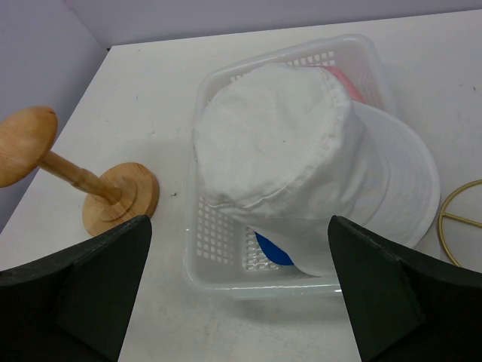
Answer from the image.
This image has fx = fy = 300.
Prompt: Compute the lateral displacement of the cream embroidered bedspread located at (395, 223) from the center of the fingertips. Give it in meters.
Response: I don't see the cream embroidered bedspread anywhere in the frame.

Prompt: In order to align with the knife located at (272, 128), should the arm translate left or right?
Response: I can't spot any knife.

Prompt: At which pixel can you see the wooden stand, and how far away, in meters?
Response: (75, 176), 0.447 metres

